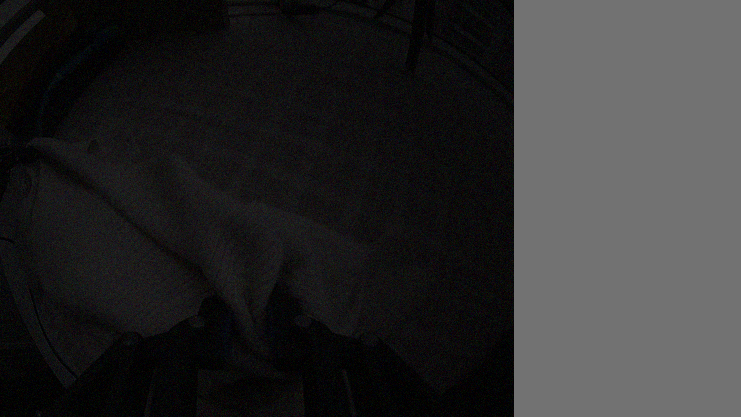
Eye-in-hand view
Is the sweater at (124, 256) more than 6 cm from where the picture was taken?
yes
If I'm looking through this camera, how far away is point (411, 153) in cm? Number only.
16.7
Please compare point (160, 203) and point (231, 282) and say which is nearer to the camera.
point (231, 282)
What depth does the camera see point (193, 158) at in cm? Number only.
19.7
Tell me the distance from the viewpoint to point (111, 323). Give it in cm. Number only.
10.6
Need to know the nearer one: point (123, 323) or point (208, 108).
point (123, 323)
